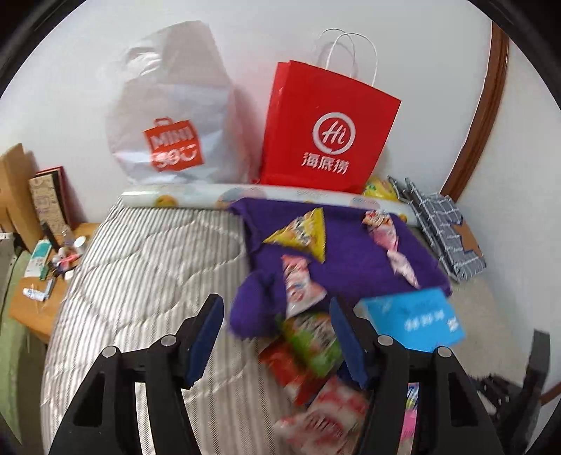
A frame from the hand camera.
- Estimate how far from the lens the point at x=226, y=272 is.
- 269 mm.
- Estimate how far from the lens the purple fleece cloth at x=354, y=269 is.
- 310 mm.
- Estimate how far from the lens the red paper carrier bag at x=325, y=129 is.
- 348 mm.
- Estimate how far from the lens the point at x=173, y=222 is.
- 316 mm.
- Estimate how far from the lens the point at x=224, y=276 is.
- 264 mm.
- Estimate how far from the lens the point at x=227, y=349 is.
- 193 mm.
